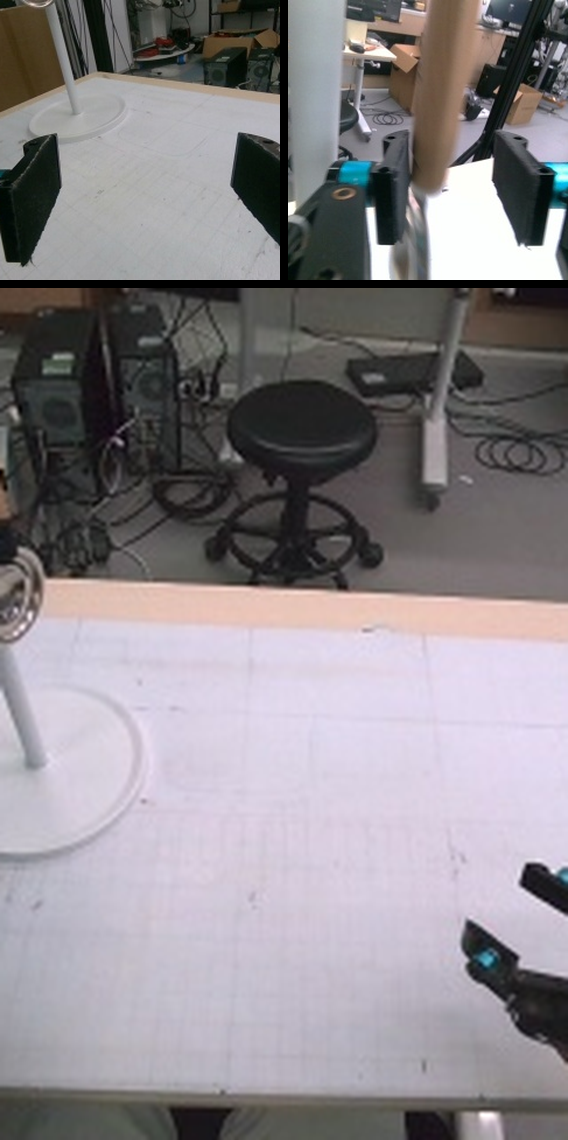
> What depth would a depth sensor at the camera report for the stand located at x=76, y=119? Don't use digits.
Fifty centimetres.
> How far away from the viewer does the surface at x=99, y=31 sit? Don't use digits.
One hundred fifty-two centimetres.
> Of the two, the surface at x=237, y=75 and the surface at x=89, y=152, which is closest to the camera?
The surface at x=89, y=152.
> Can you estimate how far the surface at x=237, y=75 is from the stand located at x=76, y=119? Don't use digits.
One hundred fifty-nine centimetres.
> Assess if the surface at x=245, y=114 is at a larger distance from the camera than the surface at x=32, y=67.
No.
> How much more distant than the surface at x=11, y=229 is the surface at x=159, y=100? Don't use digits.
Forty-nine centimetres.
